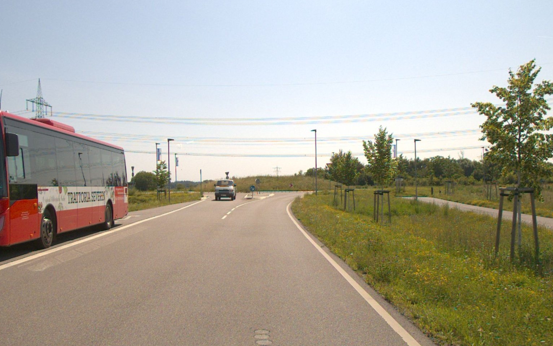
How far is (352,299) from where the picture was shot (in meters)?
7.69

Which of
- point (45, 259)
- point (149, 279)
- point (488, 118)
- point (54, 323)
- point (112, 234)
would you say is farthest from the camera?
point (112, 234)

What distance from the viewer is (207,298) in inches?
304

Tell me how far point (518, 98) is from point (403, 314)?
7.67m

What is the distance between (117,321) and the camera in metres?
6.47

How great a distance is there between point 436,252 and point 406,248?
1404mm

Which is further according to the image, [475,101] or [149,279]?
[475,101]

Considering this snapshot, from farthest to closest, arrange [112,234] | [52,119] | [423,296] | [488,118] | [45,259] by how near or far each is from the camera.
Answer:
[112,234], [52,119], [488,118], [45,259], [423,296]

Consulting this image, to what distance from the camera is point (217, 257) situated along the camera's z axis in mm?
12022

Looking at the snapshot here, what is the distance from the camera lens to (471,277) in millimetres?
8839

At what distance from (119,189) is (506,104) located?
14.5 meters

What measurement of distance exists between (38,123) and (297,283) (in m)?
8.27

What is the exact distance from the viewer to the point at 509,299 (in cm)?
750

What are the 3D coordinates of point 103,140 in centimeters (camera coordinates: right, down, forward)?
(-605, -107, 2028)

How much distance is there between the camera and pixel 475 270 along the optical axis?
9.08 metres

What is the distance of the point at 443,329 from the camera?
619cm

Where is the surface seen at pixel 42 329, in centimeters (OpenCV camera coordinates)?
(-247, 157, 606)

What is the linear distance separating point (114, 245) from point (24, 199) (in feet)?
8.74

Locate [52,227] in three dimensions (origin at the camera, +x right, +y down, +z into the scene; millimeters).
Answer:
(-5551, 1276, 14291)

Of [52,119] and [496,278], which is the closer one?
[496,278]

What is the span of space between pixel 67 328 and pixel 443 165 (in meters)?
63.1

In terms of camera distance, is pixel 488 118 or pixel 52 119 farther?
pixel 52 119

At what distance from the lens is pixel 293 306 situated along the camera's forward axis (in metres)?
7.26
